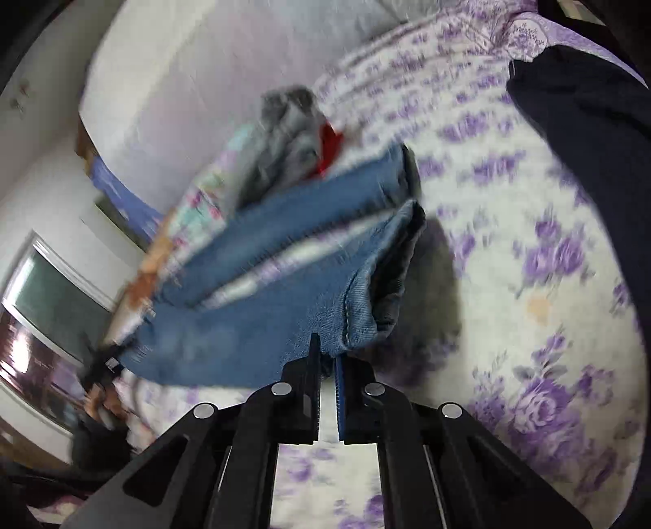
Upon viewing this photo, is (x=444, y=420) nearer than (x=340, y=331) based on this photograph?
Yes

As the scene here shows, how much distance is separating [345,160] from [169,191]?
119.6 cm

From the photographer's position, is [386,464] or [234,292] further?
[234,292]

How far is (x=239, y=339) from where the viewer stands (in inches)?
8.88

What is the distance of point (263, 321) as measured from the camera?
21.8 centimetres

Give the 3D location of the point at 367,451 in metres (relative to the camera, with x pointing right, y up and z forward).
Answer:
(0.021, -0.089, 0.103)

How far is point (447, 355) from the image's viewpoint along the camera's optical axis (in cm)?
11.0

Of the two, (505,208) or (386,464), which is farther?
(505,208)

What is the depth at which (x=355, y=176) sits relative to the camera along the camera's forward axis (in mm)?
247

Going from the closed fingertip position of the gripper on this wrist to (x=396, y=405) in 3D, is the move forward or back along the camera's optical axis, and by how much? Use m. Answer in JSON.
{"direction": "back", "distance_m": 0.060}

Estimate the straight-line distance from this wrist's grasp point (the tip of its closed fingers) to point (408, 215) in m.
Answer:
0.092

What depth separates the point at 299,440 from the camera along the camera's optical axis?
0.066 m

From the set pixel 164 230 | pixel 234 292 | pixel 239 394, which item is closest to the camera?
pixel 239 394

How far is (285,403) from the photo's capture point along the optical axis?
0.074 metres

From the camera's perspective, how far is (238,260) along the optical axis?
32.7cm

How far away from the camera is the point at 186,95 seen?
0.684 metres

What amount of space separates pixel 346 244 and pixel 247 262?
0.515ft

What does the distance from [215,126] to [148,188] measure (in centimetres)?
60.9

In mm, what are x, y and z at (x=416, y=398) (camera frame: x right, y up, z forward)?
(44, -60, 107)

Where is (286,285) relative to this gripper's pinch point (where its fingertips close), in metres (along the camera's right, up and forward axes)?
(-0.038, 0.028, 0.097)

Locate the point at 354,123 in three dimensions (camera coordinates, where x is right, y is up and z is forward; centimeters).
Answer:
(5.5, 30.5, 42.7)

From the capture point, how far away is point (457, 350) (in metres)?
0.108

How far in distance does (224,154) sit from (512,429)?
89.7 cm

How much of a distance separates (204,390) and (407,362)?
22.0 cm

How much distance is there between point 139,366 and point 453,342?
49.7 centimetres

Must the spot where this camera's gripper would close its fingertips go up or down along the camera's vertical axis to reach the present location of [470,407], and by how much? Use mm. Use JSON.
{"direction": "down", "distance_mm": 22}

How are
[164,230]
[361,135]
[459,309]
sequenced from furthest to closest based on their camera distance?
1. [164,230]
2. [361,135]
3. [459,309]
